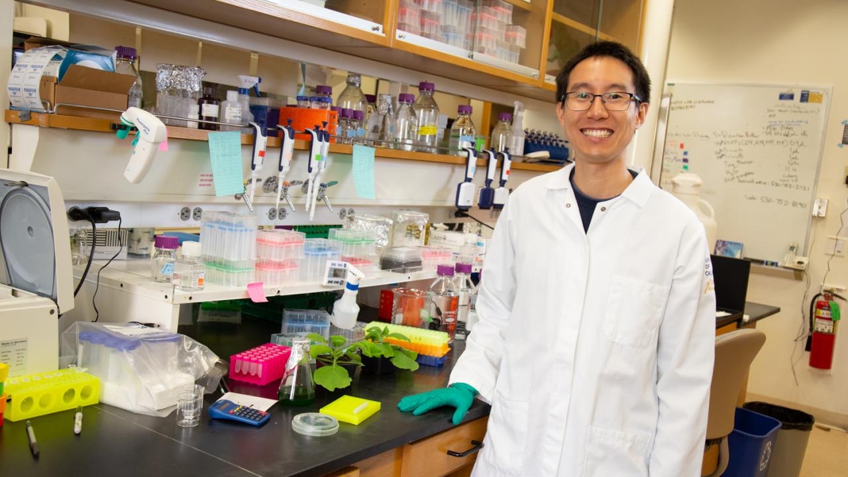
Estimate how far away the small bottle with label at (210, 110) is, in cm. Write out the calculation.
Edge pixels: (209, 85), (208, 130)
Actual size ≈ 12.6 cm
Apparent size = √((209 - 208)² + (130 - 85)²) = 45 px
Focal length ≈ 700 px
Depth = focal length × actual size / apparent size = 700 × 12.6 / 45 = 196.0 cm
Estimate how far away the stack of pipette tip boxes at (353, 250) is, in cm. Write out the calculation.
Edge pixels: (328, 239), (375, 239)
Actual size ≈ 14.9 cm
Apparent size = 375 - 328 = 47 px
Depth = focal length × actual size / apparent size = 700 × 14.9 / 47 = 221.9 cm
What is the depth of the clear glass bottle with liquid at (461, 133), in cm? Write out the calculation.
Edge pixels: (462, 104), (461, 155)
Actual size ≈ 21.0 cm
Apparent size = √((462 - 461)² + (155 - 104)²) = 51 px
Depth = focal length × actual size / apparent size = 700 × 21.0 / 51 = 288.2 cm
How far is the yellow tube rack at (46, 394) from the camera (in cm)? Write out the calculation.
Edge pixels: (7, 400), (100, 385)
Actual size ≈ 18.5 cm
Apparent size = √((100 - 7)² + (400 - 385)²) = 94 px
Depth = focal length × actual size / apparent size = 700 × 18.5 / 94 = 137.8 cm
